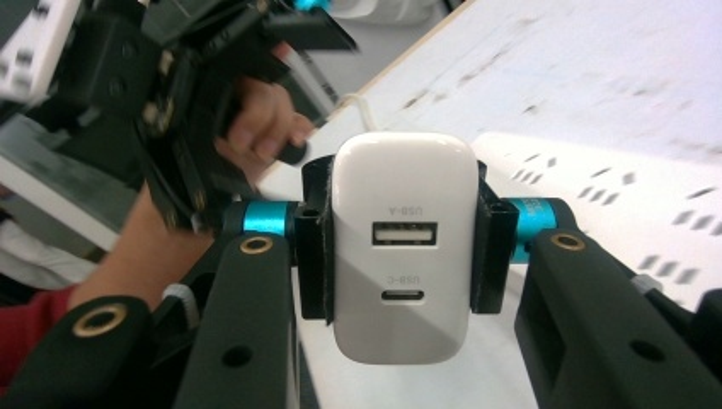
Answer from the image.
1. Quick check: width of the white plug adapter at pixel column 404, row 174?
~3.4 cm
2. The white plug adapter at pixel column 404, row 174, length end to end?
~6.0 cm
